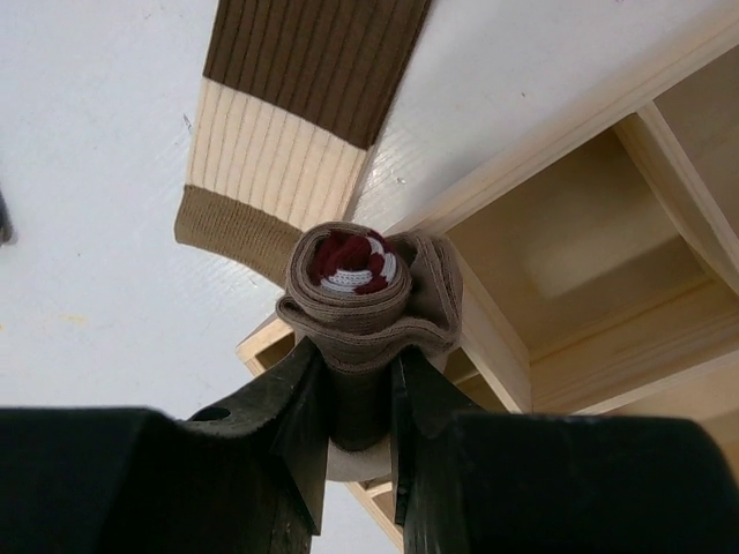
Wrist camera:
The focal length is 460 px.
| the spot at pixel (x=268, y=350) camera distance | 6.6 in. |
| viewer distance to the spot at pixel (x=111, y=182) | 8.8 in. |
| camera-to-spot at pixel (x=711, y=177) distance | 6.0 in. |
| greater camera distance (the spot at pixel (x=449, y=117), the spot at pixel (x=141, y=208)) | The spot at pixel (x=141, y=208). |
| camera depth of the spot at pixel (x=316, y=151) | 7.3 in. |
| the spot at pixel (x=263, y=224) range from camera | 8.0 in. |
